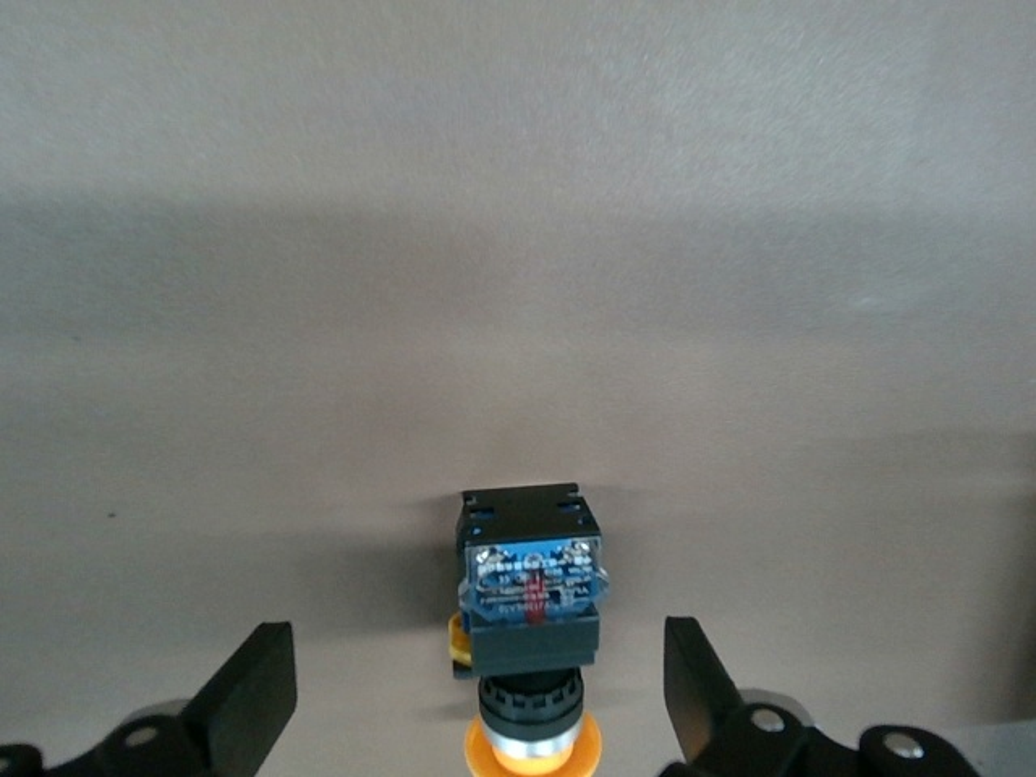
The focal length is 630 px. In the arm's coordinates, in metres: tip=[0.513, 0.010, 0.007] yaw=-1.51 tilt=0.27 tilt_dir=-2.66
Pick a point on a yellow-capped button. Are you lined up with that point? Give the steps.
Yellow-capped button: pixel (533, 649)
Where the gripper would land: (483, 632)
Error right in the image: about 0.012 m
Error up in the image: about 0.000 m
Image right, in the arm's axes = (cos(yaw), sin(yaw)) = (cos(-1.51), sin(-1.51)) = (0.061, -0.998)
Image up, in the arm's axes = (-sin(yaw), cos(yaw)) = (0.998, 0.061)
Move = error right * image right + error up * image up = 0.012 * (0.061, -0.998) + 0.000 * (0.998, 0.061) = (0.001, -0.012) m
Goal = tip + move = (0.513, 0.010) + (0.001, -0.012) = (0.514, -0.002) m
Length of the move = sqrt(0.001^2 + (-0.012)^2) = 0.012 m
Lined up (within 0.02 m)? 0.012 < 0.02, so yes
